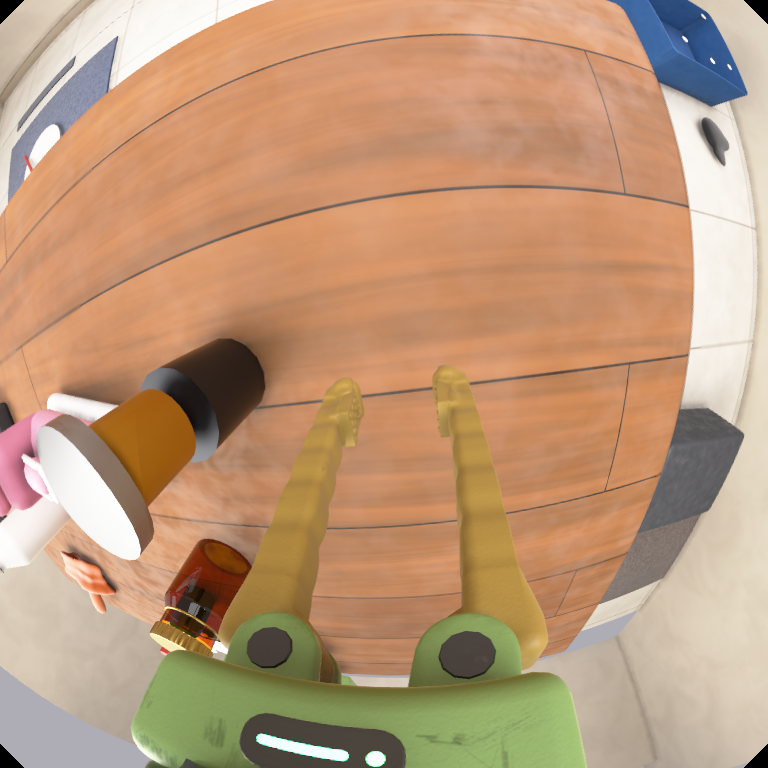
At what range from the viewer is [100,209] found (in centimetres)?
18.8

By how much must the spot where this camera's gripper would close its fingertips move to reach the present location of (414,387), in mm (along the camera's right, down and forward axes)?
(15, -3, 61)

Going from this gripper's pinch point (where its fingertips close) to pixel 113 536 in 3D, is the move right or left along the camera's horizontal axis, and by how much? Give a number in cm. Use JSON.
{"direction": "left", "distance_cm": 13.3}

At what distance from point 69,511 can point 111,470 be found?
0.233ft

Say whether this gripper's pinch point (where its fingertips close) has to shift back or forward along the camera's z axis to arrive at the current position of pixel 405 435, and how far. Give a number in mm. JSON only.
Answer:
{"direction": "forward", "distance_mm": 76}

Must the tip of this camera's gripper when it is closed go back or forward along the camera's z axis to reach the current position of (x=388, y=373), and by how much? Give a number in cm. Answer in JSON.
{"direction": "forward", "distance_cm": 5.8}

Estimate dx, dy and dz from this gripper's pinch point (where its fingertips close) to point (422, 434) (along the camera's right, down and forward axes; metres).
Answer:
(0.023, 0.034, 0.074)

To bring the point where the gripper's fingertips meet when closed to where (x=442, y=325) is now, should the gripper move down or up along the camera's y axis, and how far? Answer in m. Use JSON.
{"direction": "up", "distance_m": 0.047}

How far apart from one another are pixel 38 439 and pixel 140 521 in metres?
0.068

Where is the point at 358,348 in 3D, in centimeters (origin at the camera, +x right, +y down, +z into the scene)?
(-1.8, -2.5, 22.6)

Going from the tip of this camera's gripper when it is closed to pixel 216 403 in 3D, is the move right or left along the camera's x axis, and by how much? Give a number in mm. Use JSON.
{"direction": "left", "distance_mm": 107}

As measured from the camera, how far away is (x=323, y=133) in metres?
0.170

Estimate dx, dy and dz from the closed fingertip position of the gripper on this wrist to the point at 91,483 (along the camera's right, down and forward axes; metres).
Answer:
(-0.125, 0.034, -0.089)

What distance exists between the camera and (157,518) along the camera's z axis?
0.327m

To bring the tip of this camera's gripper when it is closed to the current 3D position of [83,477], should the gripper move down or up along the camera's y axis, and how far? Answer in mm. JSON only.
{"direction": "down", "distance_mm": 32}

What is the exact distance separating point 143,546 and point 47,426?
0.220 feet

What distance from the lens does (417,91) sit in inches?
6.05

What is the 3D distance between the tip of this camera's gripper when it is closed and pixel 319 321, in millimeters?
87

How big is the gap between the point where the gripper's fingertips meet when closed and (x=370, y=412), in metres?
0.074

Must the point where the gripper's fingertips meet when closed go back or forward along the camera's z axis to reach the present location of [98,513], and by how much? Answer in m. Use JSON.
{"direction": "back", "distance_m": 0.082}
